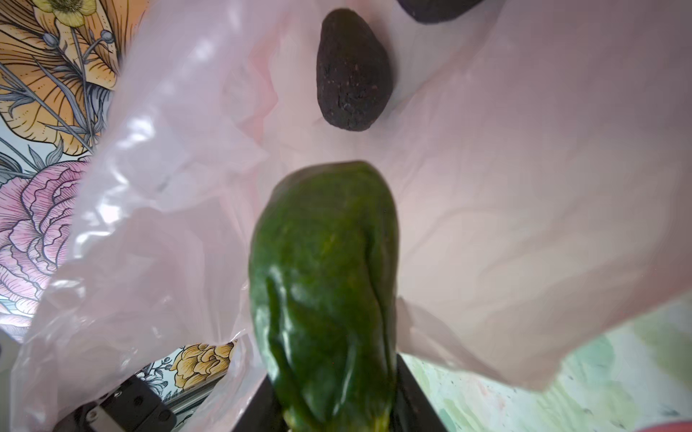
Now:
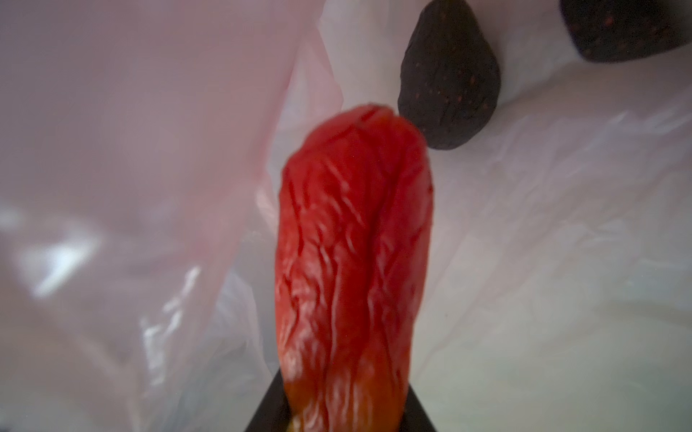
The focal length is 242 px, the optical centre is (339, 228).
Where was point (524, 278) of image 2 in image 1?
[442, 237]
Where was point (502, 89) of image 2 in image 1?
[395, 76]
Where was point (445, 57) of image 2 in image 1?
[335, 53]
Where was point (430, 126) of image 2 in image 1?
[335, 110]
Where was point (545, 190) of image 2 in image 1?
[437, 150]
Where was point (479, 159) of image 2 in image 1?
[393, 138]
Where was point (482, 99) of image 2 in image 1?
[369, 81]
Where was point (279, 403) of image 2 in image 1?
on the gripper
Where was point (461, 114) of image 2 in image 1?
[354, 95]
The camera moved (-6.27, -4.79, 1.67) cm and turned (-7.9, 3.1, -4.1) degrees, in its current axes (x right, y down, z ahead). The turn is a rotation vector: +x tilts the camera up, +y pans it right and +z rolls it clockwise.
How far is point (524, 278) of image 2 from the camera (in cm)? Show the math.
In image 1: (442, 237)
Lens distortion: small
With the camera's turn undone = (442, 237) rotated by (7.9, -3.1, 4.1) degrees = (427, 210)
Shift in x = 427 − 524 = -97 px
Pixels from centre = 427 − 339 = 88 px
Depth = (focal length × move right − pixels from centre × move ahead) ÷ shift = (242 × (-6.27) − 88 × 1.67) ÷ (-97) = (-1517.34 − 146.96) ÷ (-97) = -1664.3 ÷ (-97) = 17.2 cm
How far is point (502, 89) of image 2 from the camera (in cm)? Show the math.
In image 1: (395, 76)
Lens distortion: small, but non-square pixels can throw off triangulation
Estimated depth ≈ 15.5 cm
